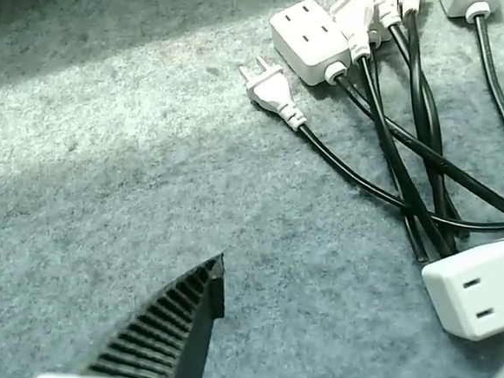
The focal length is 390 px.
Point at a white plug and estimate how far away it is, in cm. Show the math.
Position in the image: (474, 285)
Edge pixels: (470, 250), (500, 332)
Size in the image = √((500 − 470)² + (332 − 250)²) = 87 px
Physical size ≈ 3.2 cm
Depth = focal length × physical size ÷ size in the image = 390 × 3.2 ÷ 87 = 14.3 cm
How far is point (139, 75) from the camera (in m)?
0.255
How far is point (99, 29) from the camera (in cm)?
28.0
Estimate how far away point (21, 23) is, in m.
0.298
